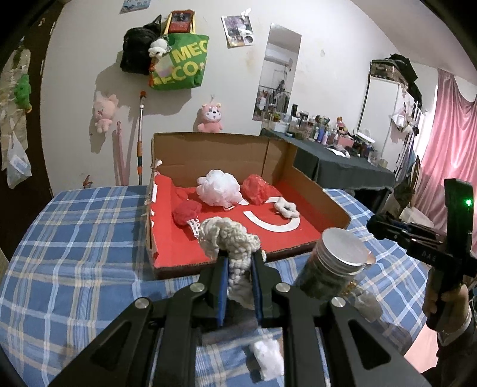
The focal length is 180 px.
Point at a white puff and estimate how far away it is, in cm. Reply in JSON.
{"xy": [219, 192], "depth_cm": 34.3}
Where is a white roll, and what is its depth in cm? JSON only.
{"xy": [268, 357], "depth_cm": 13.7}
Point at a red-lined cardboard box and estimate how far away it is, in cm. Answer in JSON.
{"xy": [315, 190], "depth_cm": 40.2}
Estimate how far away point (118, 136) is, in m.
0.985
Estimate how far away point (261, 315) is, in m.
0.062
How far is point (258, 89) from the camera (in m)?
1.161
